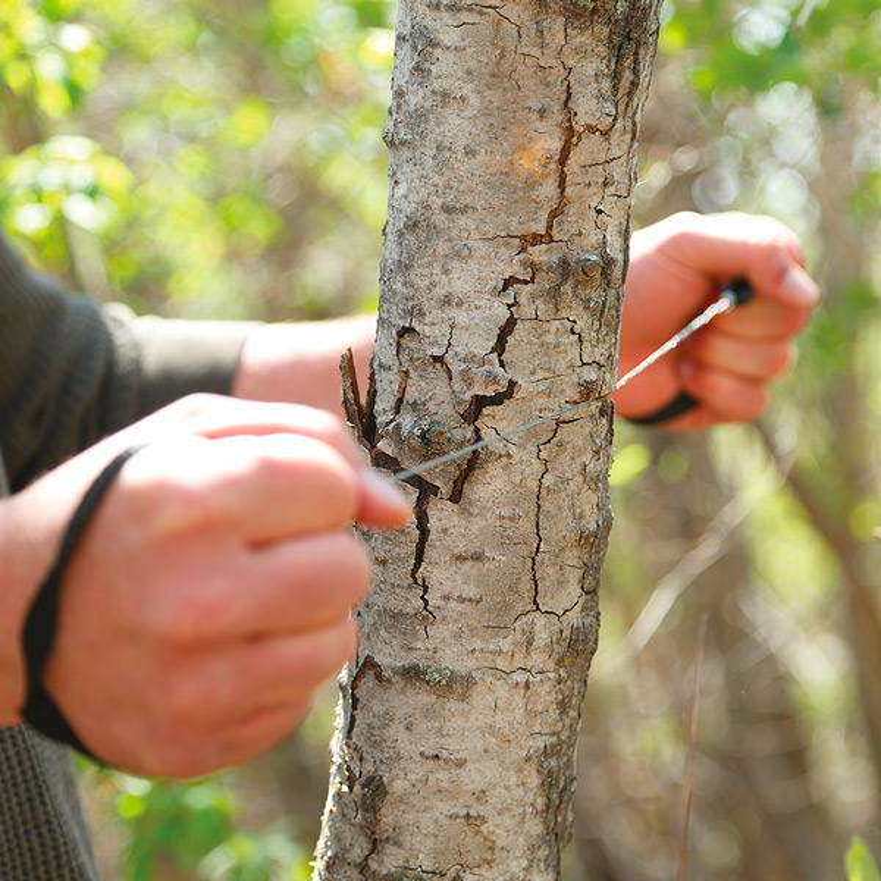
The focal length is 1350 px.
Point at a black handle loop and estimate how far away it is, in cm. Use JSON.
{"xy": [50, 614], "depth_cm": 38.8}
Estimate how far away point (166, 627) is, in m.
0.377
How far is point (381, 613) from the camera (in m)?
0.523
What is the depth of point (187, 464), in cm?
38.8
